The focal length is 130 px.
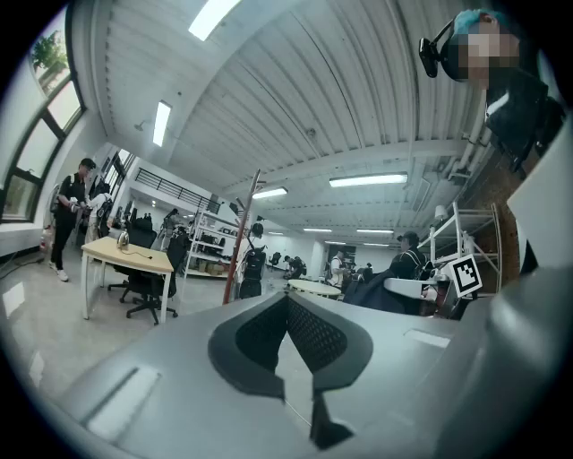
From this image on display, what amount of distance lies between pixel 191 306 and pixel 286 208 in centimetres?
386.0

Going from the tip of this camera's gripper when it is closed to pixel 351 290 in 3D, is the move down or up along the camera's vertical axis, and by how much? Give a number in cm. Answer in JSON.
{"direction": "down", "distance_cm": 8.8}

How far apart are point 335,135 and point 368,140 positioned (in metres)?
0.48

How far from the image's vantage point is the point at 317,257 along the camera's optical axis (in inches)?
213.06

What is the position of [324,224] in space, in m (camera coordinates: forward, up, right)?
(5.391, 0.147, 1.676)

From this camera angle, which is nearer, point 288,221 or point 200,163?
point 200,163

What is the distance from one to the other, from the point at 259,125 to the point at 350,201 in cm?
273.3

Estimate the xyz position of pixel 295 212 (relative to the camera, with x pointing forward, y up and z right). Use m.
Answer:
(4.833, 0.583, 0.445)

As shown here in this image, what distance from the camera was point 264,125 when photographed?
1.69 meters

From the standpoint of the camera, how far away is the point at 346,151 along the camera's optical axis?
182.9 cm

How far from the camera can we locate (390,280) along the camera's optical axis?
0.660ft

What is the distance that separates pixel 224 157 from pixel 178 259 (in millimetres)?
2243

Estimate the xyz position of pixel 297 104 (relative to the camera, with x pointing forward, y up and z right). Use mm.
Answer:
(1291, 1492, 171)

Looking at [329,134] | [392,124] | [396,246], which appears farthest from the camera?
[396,246]

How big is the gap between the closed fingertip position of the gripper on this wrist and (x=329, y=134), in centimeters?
213.7

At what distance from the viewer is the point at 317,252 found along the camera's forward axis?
17.809ft

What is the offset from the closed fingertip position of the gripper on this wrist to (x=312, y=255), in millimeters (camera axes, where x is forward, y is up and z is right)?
(5113, -1011, 1153)

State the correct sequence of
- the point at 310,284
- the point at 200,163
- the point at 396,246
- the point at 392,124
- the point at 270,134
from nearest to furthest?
the point at 392,124, the point at 270,134, the point at 310,284, the point at 200,163, the point at 396,246

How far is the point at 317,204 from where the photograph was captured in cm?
393.5

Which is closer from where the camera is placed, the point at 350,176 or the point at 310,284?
the point at 350,176

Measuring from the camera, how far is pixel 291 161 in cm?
239.6

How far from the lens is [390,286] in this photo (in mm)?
196

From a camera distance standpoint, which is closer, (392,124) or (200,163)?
(392,124)

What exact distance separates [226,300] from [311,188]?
297.9cm

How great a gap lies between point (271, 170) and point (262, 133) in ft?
3.27

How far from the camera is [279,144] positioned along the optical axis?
2027 millimetres

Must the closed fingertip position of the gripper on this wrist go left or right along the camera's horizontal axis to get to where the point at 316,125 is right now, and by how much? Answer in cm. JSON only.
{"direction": "right", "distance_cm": 43.6}
